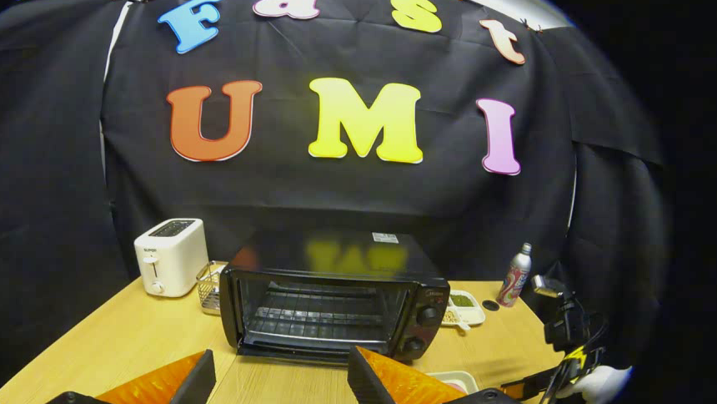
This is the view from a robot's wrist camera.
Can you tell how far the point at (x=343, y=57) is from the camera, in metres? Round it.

About 0.69 m.

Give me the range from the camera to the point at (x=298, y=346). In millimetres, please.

About 331 mm.

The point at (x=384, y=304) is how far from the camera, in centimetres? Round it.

About 41 cm.

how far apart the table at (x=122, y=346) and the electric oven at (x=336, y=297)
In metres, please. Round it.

About 0.41 m.

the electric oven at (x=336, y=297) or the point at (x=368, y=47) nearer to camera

The electric oven at (x=336, y=297).

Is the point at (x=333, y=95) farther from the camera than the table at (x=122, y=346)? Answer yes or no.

Yes.

